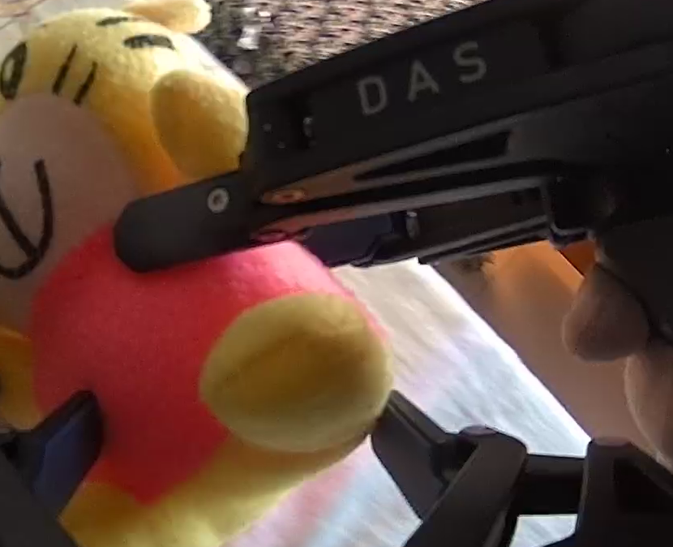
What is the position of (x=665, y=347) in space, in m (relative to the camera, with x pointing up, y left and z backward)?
(-0.016, -0.070, -0.114)

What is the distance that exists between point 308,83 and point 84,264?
83 millimetres

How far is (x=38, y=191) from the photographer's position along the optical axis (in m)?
0.15

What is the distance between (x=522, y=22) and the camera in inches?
2.90

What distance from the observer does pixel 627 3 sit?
0.07 m

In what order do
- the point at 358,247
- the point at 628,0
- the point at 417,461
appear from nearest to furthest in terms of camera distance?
the point at 628,0
the point at 417,461
the point at 358,247

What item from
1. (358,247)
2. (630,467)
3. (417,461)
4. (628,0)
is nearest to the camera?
(628,0)

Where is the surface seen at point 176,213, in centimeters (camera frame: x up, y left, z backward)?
(1.3, 3.5, -12.9)

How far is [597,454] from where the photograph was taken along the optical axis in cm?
9.3

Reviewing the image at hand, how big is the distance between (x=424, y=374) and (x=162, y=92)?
0.565 feet

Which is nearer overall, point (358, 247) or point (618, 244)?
point (618, 244)

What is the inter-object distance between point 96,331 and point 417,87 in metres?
0.09

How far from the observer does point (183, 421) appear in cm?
12.5

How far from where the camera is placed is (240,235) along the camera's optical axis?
0.13 metres

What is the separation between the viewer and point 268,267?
130mm

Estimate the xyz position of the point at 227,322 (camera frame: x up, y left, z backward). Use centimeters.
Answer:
(-1.0, 2.3, -12.5)

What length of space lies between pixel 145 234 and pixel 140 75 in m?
0.05

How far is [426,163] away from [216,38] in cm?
53.1

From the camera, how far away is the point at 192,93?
0.14 m

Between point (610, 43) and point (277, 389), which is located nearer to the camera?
point (610, 43)

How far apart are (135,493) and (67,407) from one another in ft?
0.09

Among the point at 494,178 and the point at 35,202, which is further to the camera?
the point at 35,202

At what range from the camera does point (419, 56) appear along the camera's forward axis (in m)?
0.08
